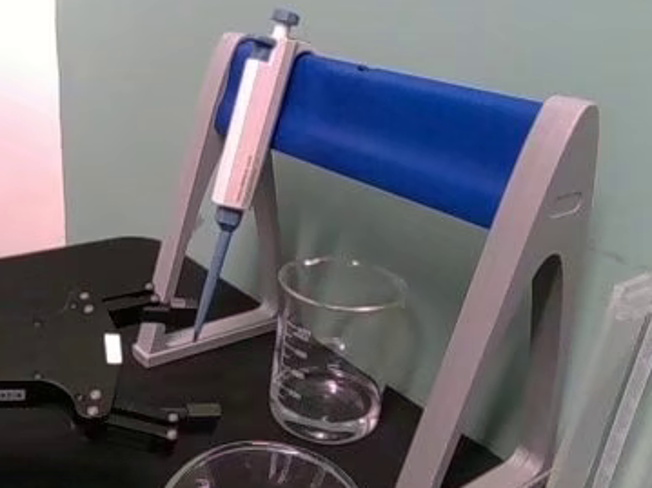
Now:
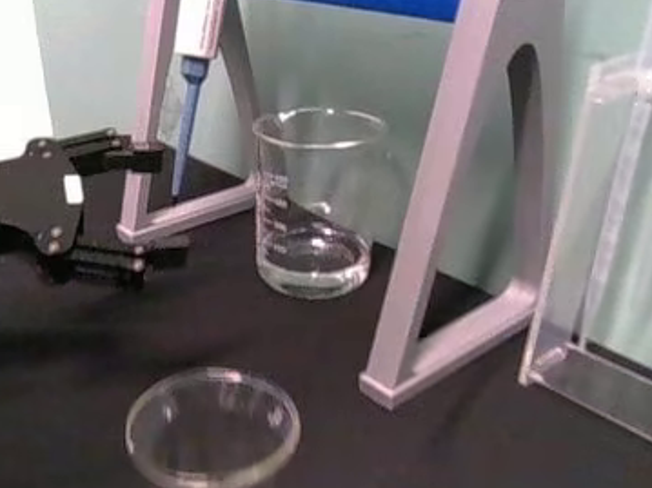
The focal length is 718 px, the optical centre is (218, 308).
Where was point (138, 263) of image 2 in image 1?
[172, 432]
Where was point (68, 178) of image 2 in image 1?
[108, 337]
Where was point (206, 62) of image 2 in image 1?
[240, 212]
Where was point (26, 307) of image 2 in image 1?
[41, 429]
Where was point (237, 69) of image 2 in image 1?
[262, 206]
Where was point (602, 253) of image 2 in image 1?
[611, 448]
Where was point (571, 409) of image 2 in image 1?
out of view
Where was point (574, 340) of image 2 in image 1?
out of view
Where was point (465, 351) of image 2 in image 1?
out of view
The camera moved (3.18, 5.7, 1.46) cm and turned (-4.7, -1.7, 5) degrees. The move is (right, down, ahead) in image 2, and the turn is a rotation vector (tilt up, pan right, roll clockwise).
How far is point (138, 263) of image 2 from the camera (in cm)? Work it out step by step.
Same point in image 1: (172, 432)
Lens distortion: small
Without the rotation = (172, 432) rotated by (4.7, 1.7, -5) degrees = (202, 375)
Parallax in y = 375 - 263 = 112 px
Pixels from centre = 375 - 308 = 67 px
Depth = (focal length * move down - pixels from centre * move ahead) / parallax = (718 * 5.7 - 67 * 1.46) / 112 = (4092.6 - 97.82) / 112 = 3994.78 / 112 = 35.7 cm
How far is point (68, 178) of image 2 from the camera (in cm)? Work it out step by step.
Same point in image 1: (108, 337)
Lens distortion: small
Without the rotation = (108, 337) rotated by (4.7, 1.7, -5) degrees = (130, 287)
Parallax in y = 287 - 178 = 109 px
Pixels from centre = 287 - 308 = -21 px
Depth = (focal length * move down - pixels from centre * move ahead) / parallax = (718 * 5.7 - (-21) * 1.46) / 109 = (4092.6 - (-30.66)) / 109 = 4123.26 / 109 = 37.8 cm
